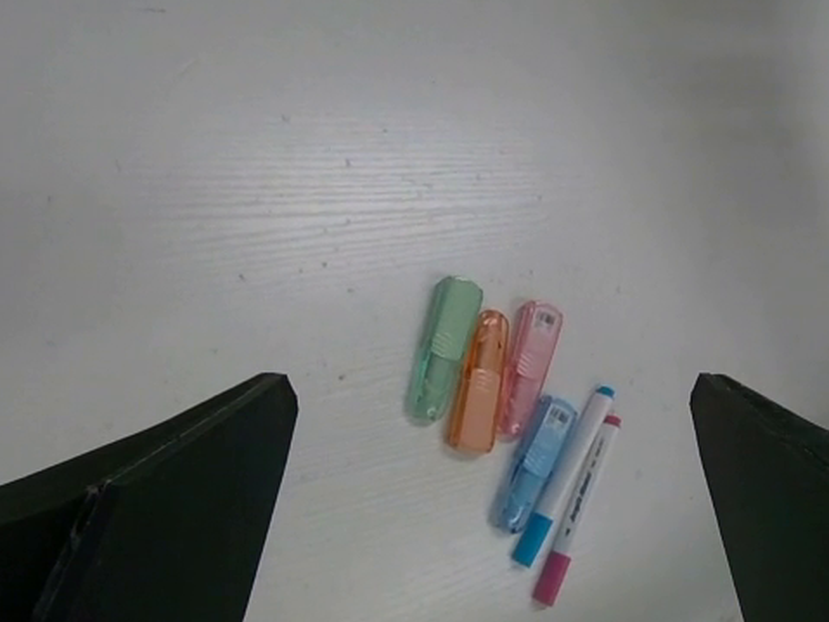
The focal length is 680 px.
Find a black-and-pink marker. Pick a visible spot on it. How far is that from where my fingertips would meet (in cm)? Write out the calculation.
Where the fingertips would meet: at (490, 388), depth ≈ 14.9 cm
Black-and-pink marker: at (549, 586), depth ≈ 40.3 cm
Forward = object depth - fingertip depth = 40.3 - 14.9 = 25.4 cm
Right of the fingertips ≈ 2.5 cm
Down from the fingertips ≈ 14.6 cm
Total distance = √(forward² + right² + down²) = √(25.4² + 2.5² + 14.6²) = 29.4 cm
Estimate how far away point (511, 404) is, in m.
0.41
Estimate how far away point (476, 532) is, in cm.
39.2
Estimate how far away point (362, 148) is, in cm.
39.2
